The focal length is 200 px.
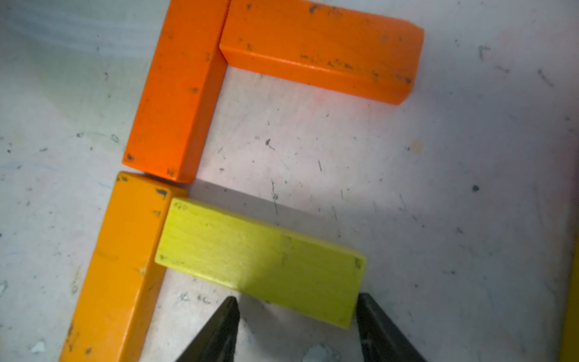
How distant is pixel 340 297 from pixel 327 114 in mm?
79

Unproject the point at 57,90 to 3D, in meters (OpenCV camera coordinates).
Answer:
(-0.137, -0.053, 0.118)

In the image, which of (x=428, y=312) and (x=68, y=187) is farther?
(x=68, y=187)

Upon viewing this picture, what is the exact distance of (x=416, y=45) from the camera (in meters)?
0.088

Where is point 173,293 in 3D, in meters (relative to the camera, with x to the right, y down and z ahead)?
(-0.061, 0.051, 0.105)

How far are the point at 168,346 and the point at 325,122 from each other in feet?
0.435

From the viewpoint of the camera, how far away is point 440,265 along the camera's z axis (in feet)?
0.309

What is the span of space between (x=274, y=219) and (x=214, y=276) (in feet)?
0.117

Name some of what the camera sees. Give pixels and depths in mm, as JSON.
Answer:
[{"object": "yellow bar", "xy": [260, 259], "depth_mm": 88}]

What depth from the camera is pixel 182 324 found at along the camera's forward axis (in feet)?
0.339

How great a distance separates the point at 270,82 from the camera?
106mm

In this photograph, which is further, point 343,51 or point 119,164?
point 119,164

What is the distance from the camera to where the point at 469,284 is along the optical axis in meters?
0.093

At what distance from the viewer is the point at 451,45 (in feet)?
0.326

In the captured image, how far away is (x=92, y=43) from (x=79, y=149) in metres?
0.058

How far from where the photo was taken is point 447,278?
0.307 ft

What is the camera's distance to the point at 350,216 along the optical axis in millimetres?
99
